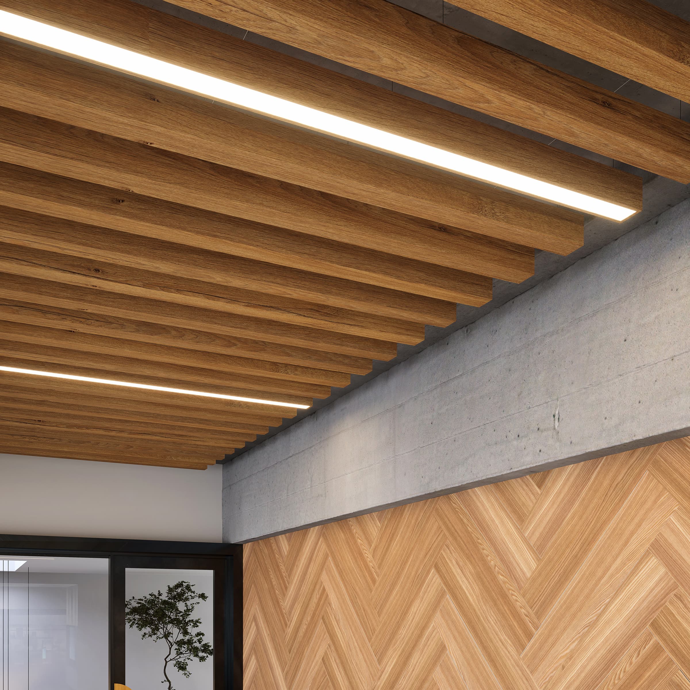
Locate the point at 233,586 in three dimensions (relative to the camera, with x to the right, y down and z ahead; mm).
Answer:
(-1137, 2459, 7559)

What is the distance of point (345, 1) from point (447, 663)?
364cm

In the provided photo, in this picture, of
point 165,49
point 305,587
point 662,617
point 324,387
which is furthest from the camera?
point 305,587

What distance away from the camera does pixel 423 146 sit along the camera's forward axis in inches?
96.7

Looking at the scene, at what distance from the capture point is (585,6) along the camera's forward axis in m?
1.96

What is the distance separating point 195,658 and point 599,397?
18.7ft

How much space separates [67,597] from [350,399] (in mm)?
3578

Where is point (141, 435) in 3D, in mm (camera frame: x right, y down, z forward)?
(-1742, 774, 6359)

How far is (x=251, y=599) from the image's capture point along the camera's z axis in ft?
24.2

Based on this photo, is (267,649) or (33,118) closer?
(33,118)

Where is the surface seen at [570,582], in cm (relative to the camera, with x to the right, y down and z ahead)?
(107, 112, 351)

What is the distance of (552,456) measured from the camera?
3555mm

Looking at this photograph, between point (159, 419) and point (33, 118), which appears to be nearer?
point (33, 118)

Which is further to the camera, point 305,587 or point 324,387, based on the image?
point 305,587

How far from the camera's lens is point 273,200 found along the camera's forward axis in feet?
9.54

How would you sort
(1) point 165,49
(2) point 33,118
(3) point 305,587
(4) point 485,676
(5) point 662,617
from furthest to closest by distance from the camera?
(3) point 305,587, (4) point 485,676, (5) point 662,617, (2) point 33,118, (1) point 165,49

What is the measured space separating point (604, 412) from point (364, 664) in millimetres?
2880

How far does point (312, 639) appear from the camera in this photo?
597cm

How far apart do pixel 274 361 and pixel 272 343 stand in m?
0.23

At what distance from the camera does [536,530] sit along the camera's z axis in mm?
3789

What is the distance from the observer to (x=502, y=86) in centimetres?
221

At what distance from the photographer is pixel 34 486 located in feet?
23.0

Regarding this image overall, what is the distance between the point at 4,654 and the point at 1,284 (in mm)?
4618
